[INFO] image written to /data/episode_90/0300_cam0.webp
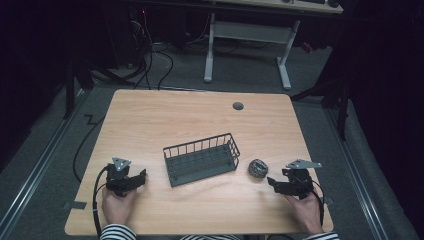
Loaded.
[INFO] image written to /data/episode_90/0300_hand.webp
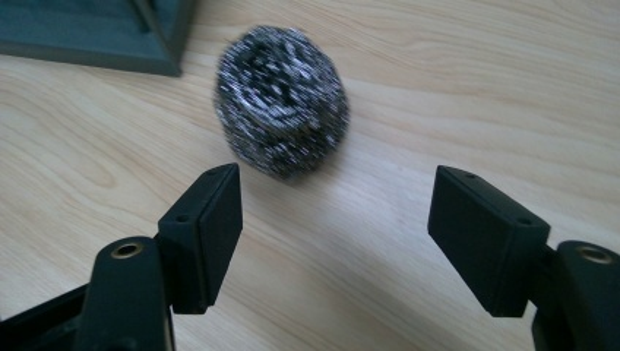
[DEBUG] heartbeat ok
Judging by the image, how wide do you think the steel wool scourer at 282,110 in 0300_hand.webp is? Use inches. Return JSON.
{"estimate_in": 2.4}
